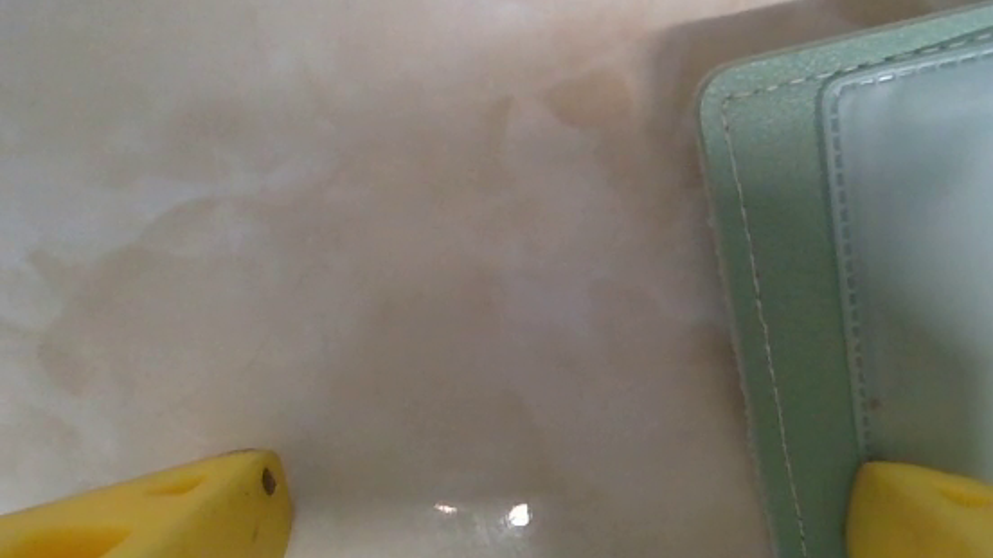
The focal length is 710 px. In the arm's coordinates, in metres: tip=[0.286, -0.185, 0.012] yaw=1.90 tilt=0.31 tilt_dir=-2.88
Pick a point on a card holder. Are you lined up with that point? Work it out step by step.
Card holder: at (783, 301)
Going straight down, the gripper lands at: (569, 484)
Gap right in the picture ≈ 0.025 m
Gap up in the picture ≈ 0.026 m
Picture right, in the arm's axes = (cos(yaw), sin(yaw)) = (cos(1.90), sin(1.90)) = (-0.323, 0.946)
Picture up, in the arm's axes = (-sin(yaw), cos(yaw)) = (-0.946, -0.323)
Move = gap right × picture right + gap up × picture up = 0.025 × (-0.323, 0.946) + 0.026 × (-0.946, -0.323) = (-0.033, 0.015) m
New position = tip + move = (0.286, -0.185) + (-0.033, 0.015) = (0.253, -0.170) m
Length of the move = √((-0.033)² + 0.015²) = 0.036 m
Lined up (within 0.02 m)? 0.036 ≥ 0.02, so no
